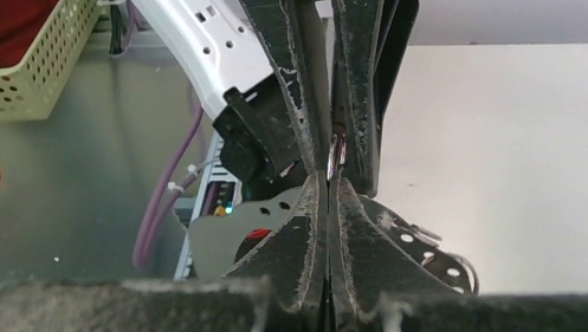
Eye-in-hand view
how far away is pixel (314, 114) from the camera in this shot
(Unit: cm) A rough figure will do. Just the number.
15

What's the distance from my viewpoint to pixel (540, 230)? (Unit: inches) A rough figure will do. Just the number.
18

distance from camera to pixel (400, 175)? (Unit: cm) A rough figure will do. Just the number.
52

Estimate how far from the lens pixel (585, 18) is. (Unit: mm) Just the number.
659

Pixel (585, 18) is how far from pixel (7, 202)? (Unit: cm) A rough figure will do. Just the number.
74

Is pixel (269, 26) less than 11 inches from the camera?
yes

